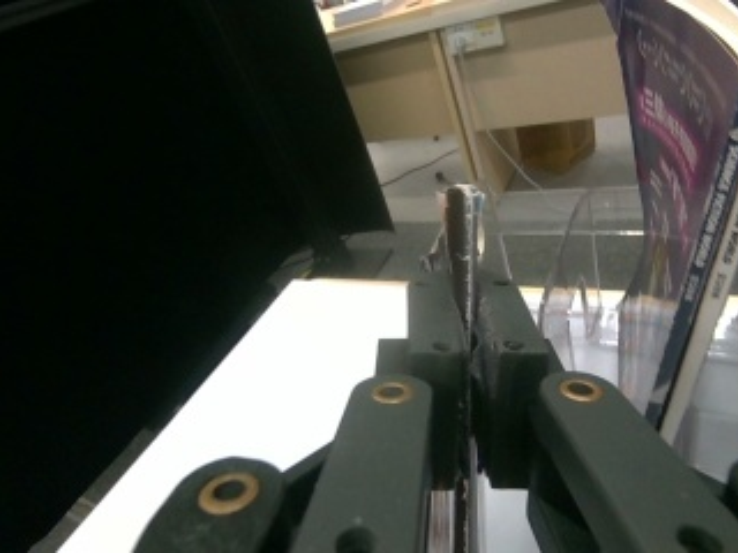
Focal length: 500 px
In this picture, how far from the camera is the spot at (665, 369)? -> 20.4 centimeters.
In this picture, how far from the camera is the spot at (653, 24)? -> 22.3 centimeters.
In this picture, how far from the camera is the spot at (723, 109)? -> 15.0 centimeters.
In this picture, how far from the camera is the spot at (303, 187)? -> 162.6 centimeters.
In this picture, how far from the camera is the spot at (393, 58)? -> 165.2 centimeters.
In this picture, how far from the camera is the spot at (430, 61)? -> 159.7 centimeters.
